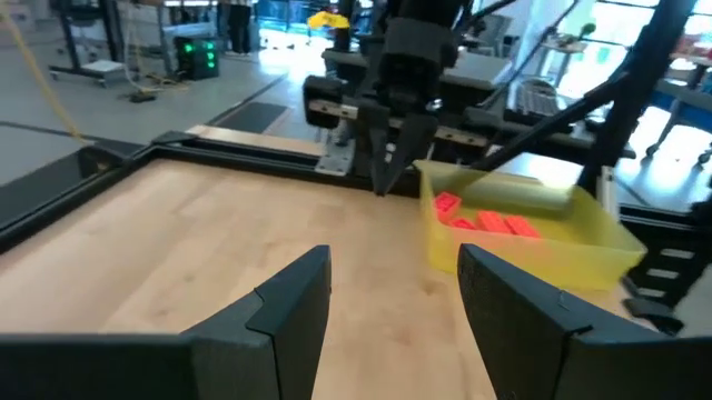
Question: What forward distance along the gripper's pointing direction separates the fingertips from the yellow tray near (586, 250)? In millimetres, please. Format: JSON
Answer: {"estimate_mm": 274}

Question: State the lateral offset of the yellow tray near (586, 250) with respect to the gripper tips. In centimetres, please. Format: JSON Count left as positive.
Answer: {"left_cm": -25.2}

